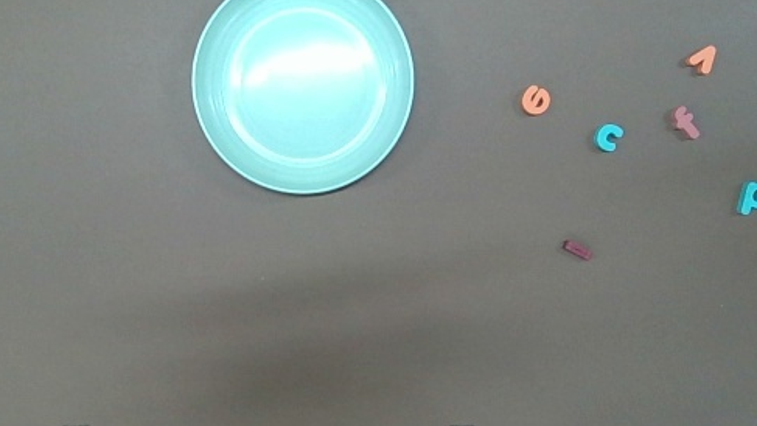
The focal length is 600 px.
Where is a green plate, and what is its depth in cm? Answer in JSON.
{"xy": [305, 81], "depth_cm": 55.2}
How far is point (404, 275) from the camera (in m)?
0.581
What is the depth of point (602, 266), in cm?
58.1
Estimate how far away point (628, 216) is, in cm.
57.5
